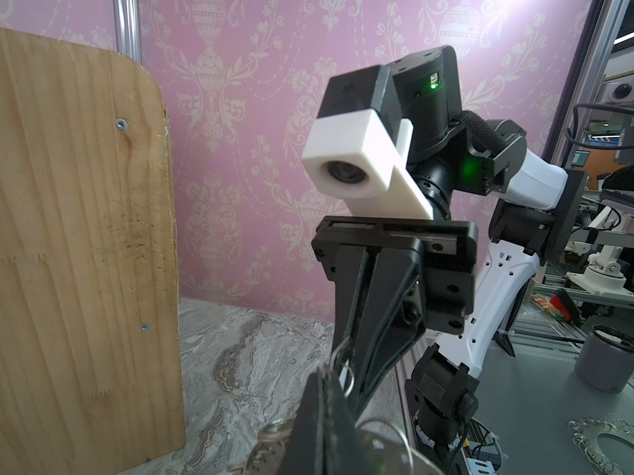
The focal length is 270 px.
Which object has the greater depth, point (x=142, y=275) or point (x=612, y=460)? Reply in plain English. Point (x=612, y=460), by depth.
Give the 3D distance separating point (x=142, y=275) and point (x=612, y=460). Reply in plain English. Best guess: 77 cm.
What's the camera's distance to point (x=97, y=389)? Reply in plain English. Somewhere near 33 cm.
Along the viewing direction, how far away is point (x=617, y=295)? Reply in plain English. Estimated at 94 cm.
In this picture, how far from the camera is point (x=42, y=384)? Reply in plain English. That's 30 cm.
